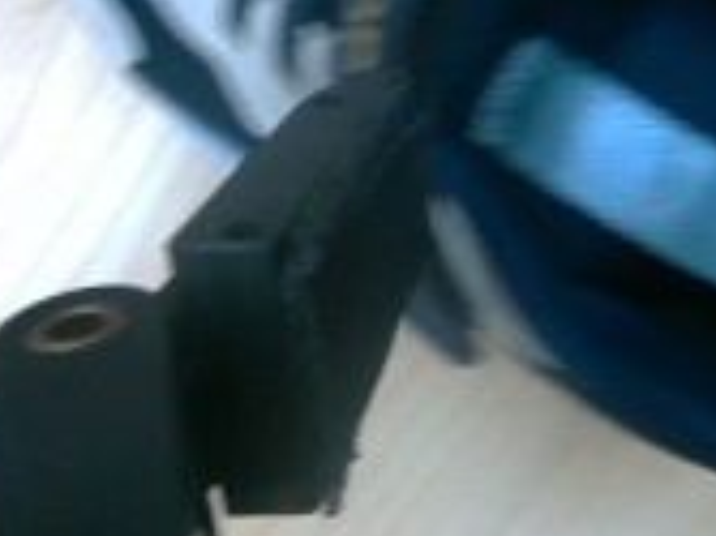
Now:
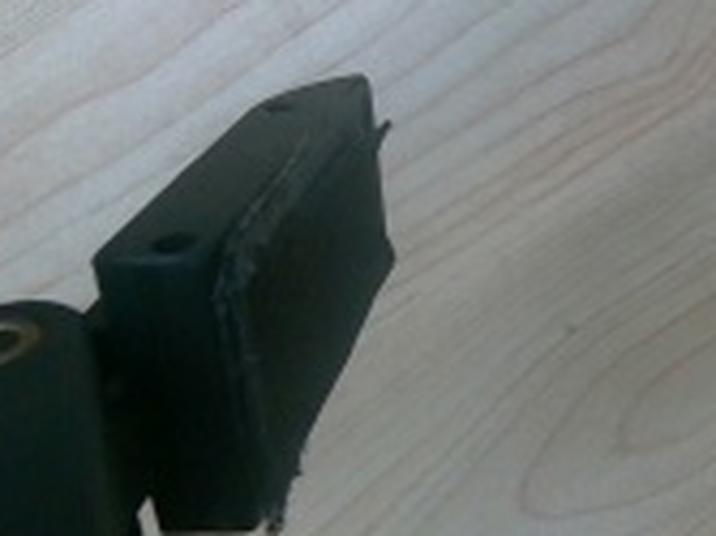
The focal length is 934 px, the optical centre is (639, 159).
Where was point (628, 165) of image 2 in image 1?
hidden
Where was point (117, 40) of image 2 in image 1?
out of view
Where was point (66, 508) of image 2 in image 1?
on the gripper
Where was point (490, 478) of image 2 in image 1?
out of view
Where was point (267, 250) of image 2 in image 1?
on the gripper
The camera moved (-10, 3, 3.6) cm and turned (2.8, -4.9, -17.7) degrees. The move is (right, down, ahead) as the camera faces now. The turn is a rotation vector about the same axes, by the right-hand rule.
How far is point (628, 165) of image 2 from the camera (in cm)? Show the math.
In image 1: hidden, so can't triangulate
Estimated depth ≈ 17.6 cm
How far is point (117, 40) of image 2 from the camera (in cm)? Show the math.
In image 1: out of view, so can't triangulate
Estimated depth ≈ 18.4 cm
